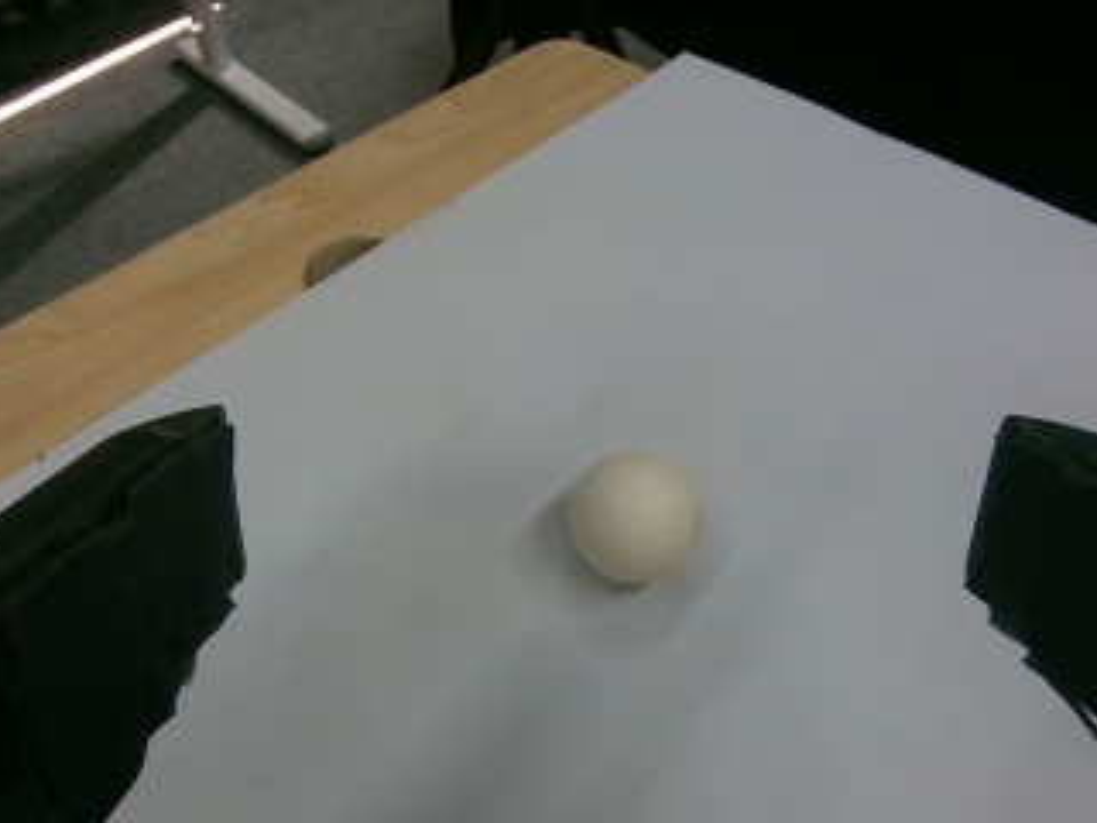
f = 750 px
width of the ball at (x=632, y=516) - 40 millimeters
